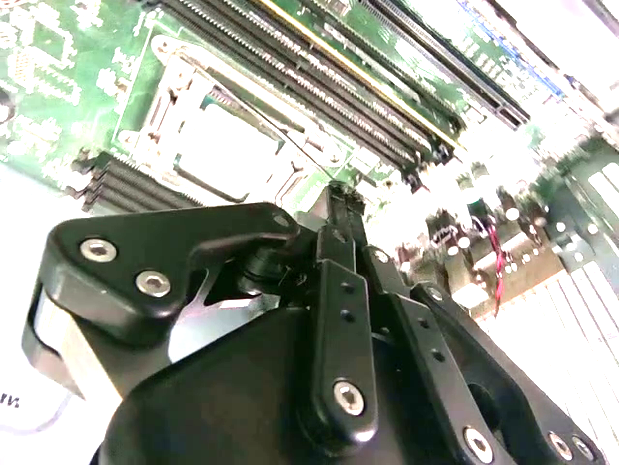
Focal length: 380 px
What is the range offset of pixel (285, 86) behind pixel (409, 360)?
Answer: about 3.5 inches
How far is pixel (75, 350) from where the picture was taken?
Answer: about 2.8 inches
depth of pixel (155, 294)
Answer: about 2.7 inches
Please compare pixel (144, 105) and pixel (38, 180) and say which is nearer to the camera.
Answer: pixel (144, 105)
